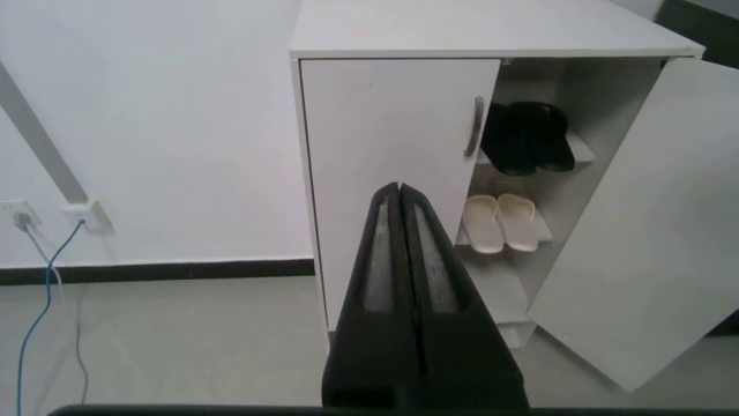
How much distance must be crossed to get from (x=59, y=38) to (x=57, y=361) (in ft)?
2.733

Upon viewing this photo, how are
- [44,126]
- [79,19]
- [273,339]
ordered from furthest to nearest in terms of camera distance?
[273,339]
[44,126]
[79,19]

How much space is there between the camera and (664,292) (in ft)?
2.192

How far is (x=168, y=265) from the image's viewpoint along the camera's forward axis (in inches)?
45.00

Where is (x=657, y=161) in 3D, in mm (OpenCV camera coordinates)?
(454, -79, 587)

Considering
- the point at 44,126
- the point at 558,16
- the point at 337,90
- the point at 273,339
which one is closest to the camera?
the point at 337,90

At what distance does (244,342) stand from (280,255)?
0.264m

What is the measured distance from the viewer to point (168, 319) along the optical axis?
3.622 ft

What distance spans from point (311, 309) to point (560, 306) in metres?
0.668

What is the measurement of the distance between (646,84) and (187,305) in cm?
121.1

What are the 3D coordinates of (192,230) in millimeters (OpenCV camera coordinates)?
(-490, 52, 1064)

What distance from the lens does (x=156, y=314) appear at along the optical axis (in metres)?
1.115

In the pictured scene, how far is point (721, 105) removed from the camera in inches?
19.78

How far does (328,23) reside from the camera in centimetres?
51.1

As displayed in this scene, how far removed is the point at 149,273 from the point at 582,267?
46.33 inches

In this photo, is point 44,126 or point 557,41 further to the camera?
point 44,126

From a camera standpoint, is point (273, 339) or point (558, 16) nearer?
point (558, 16)

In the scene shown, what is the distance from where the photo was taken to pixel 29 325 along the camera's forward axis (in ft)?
3.576

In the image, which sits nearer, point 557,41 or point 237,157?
point 557,41

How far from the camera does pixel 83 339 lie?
1062mm

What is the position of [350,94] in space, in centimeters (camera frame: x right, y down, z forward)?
(-2.2, -15.4, 49.6)

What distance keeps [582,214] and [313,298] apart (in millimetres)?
766

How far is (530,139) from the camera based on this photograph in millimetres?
706
